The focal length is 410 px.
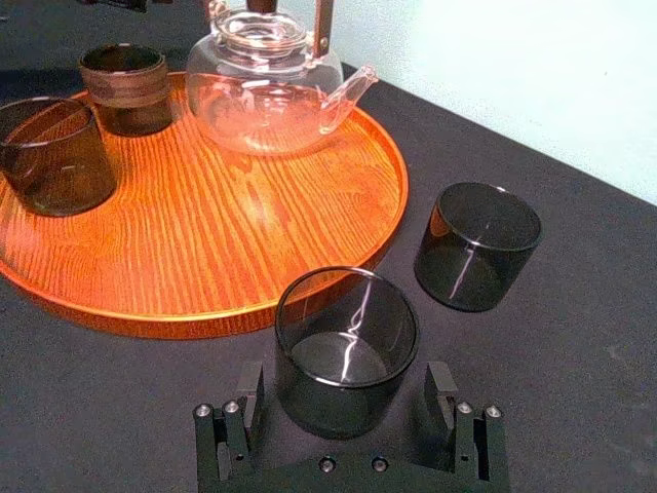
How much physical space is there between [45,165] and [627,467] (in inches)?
14.80

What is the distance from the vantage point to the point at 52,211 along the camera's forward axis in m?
0.28

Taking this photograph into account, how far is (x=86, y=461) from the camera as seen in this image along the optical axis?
185 millimetres

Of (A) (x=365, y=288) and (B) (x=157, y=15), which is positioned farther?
(B) (x=157, y=15)

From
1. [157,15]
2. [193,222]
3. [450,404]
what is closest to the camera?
[450,404]

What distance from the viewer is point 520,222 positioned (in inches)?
10.44

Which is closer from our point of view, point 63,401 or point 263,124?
point 63,401

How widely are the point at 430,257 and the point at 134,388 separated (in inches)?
7.41

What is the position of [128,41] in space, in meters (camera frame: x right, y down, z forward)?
(-0.273, -0.286, 0.542)

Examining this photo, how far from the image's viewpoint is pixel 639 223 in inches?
14.00

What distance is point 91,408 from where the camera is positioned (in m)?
0.20

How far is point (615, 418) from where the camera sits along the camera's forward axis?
0.730ft

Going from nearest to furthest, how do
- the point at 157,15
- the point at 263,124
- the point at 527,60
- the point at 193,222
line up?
the point at 193,222 → the point at 263,124 → the point at 527,60 → the point at 157,15

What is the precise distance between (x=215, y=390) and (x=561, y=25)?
16.71 inches

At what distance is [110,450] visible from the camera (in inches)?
7.44

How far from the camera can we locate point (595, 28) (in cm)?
35.4

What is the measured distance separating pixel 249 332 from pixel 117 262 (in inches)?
4.06

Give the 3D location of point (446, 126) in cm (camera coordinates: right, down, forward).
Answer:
(12.9, -14.1, 45.2)

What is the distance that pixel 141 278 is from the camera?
0.26m

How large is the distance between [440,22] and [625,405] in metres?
0.41

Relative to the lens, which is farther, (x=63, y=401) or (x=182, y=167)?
(x=182, y=167)

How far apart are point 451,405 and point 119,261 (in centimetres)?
22.1

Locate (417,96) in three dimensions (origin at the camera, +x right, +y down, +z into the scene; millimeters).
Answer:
(109, -197, 507)
